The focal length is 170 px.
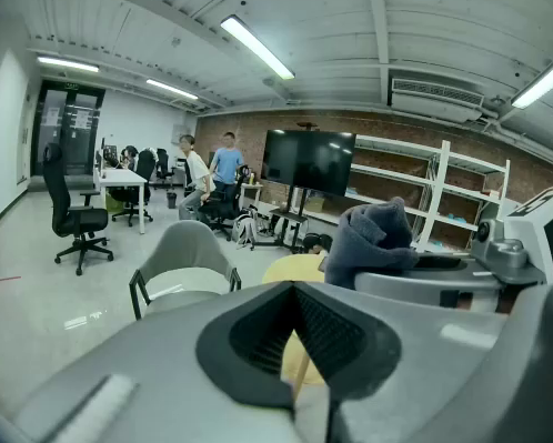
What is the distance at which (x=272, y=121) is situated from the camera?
3.259 meters

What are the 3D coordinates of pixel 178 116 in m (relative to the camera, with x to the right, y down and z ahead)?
(-3.065, -3.089, 4.116)

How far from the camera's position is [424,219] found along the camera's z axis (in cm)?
199.7

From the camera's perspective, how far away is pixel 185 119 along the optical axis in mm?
4334

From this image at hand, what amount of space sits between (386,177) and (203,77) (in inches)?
157.08

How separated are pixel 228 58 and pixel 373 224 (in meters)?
3.237

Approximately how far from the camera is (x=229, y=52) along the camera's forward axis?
1.577m

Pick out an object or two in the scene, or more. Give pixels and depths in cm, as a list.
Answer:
- chair [187,259]: 88.7 cm

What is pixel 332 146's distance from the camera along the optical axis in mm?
1536

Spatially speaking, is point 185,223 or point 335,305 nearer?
point 335,305

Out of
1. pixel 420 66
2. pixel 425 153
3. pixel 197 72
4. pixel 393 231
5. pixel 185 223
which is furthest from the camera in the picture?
pixel 197 72

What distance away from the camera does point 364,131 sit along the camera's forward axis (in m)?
2.307

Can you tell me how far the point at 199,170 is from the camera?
79.30 inches

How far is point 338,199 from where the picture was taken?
2.608m

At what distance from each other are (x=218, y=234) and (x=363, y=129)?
291.7 centimetres

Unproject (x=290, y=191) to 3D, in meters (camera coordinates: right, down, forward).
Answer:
(0.171, -0.371, 2.046)

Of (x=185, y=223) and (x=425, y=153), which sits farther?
(x=425, y=153)

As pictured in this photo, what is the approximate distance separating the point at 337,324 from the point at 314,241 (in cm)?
156.1
